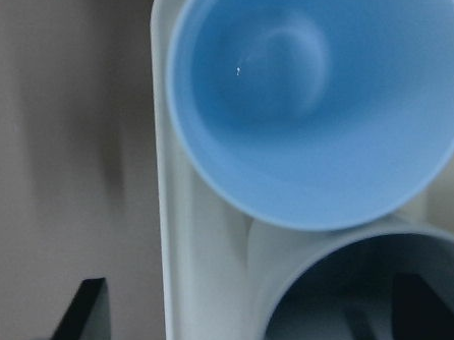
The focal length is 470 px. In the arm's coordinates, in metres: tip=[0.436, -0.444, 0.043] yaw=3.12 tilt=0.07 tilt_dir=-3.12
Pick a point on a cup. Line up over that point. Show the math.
Cup: pixel (331, 280)
Spot straight below the gripper: (248, 287)
Offset right in the image: about 0.043 m
Offset up in the image: about -0.021 m
Image right, in the arm's axes = (cos(yaw), sin(yaw)) = (cos(3.12), sin(3.12)) = (-1.000, 0.022)
Image up, in the arm's axes = (-sin(yaw), cos(yaw)) = (-0.022, -1.000)
Move = offset right * image right + offset up * image up = 0.043 * (-1.000, 0.022) + (-0.021) * (-0.022, -1.000) = (-0.043, 0.022) m
Goal = tip + move = (0.436, -0.444) + (-0.043, 0.022) = (0.393, -0.422) m
Distance to move = sqrt((-0.043)^2 + 0.022^2) = 0.048 m
Lined up to begin with (within 0.02 m)? 0.048 >= 0.02, so no
